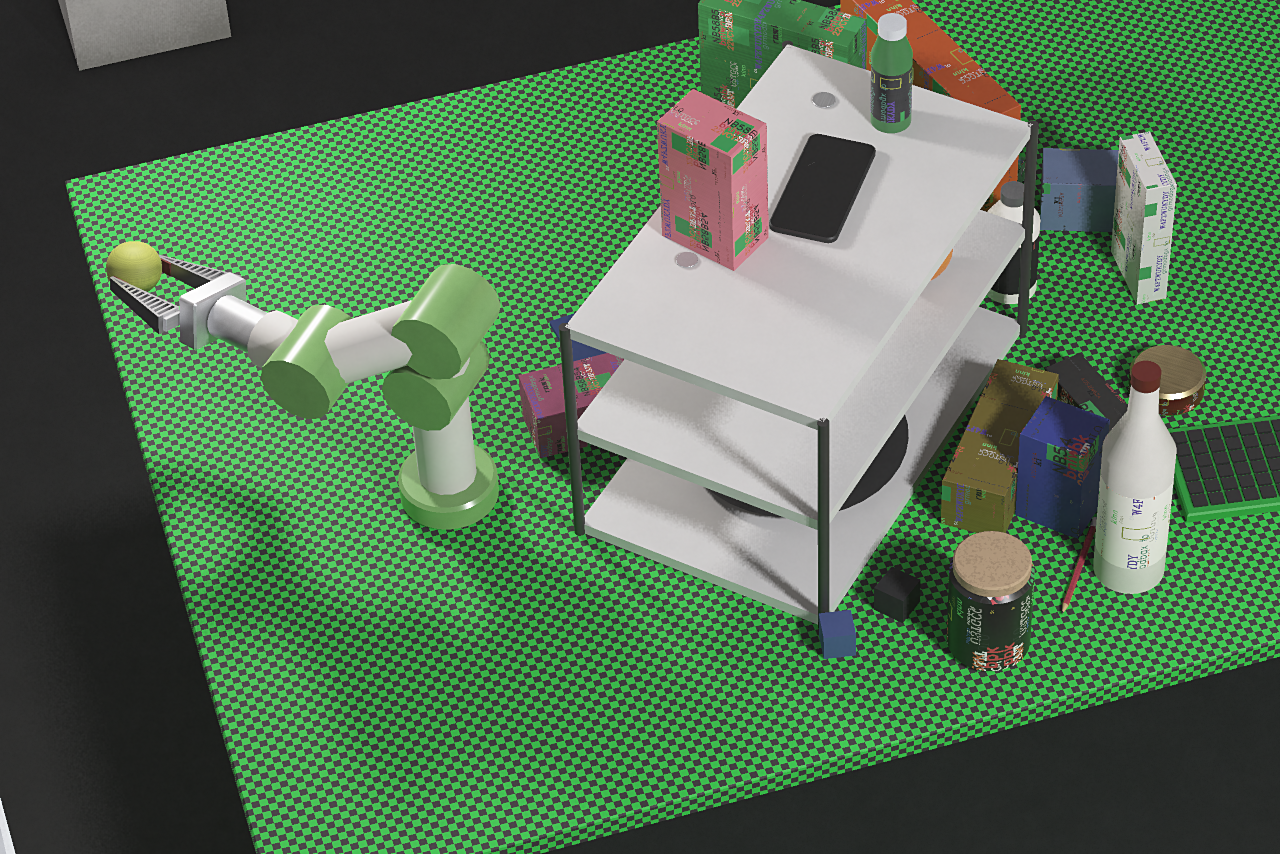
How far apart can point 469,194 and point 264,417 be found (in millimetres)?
423

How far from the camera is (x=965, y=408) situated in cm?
403.4

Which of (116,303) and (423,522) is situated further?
(116,303)

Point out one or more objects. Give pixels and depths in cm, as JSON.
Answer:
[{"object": "jar", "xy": [990, 601], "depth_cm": 370.2}]

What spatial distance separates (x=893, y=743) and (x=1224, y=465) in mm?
524

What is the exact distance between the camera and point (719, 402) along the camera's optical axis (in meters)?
3.842

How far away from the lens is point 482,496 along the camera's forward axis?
394.1cm

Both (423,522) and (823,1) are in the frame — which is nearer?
(423,522)

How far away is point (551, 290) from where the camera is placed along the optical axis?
13.801ft

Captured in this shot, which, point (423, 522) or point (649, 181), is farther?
point (649, 181)

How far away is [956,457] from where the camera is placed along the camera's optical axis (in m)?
3.903

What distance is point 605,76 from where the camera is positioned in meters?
4.464

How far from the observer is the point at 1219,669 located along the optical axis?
3.807 metres

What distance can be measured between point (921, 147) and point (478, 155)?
2.291ft

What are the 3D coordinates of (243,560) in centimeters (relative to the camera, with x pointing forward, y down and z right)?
(393.5, 14.5, -43.2)

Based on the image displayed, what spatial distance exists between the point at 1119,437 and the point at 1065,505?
183 mm

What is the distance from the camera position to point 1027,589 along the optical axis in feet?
12.183

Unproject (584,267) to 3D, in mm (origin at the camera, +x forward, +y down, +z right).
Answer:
(4231, -187, -65)
